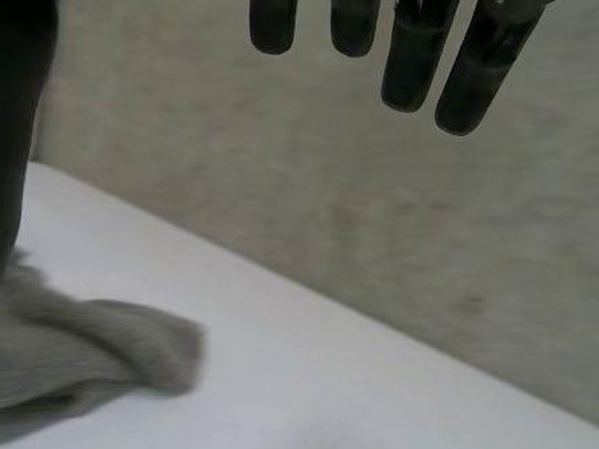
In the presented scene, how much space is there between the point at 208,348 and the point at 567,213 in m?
0.41

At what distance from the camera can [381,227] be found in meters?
0.68

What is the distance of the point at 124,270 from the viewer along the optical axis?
63.0 centimetres

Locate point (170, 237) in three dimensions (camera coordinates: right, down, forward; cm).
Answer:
(-18.6, 2.0, 75.5)

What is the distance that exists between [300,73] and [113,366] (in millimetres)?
442

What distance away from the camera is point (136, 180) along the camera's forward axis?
84.0 centimetres

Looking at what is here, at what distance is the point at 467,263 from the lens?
0.65 m

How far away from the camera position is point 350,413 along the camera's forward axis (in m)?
0.52

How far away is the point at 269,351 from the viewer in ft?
1.86

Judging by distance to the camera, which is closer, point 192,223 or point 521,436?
point 521,436

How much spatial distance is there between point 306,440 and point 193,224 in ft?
1.37

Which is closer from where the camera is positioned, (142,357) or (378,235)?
(142,357)

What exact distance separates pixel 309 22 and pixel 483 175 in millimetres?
289

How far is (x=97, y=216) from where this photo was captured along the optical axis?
2.475 ft

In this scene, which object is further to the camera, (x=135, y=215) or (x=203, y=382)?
(x=135, y=215)

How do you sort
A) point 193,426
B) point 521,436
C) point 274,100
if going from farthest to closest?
point 274,100 → point 521,436 → point 193,426

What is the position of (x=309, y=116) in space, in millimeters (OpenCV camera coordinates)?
(12, -141, 706)

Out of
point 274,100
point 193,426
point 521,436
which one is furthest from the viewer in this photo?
point 274,100

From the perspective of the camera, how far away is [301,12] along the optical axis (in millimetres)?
694

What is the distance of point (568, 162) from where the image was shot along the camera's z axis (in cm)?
59.0

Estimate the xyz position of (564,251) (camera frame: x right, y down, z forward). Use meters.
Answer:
(0.286, 0.030, 0.601)

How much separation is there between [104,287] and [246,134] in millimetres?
295

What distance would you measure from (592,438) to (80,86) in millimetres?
870
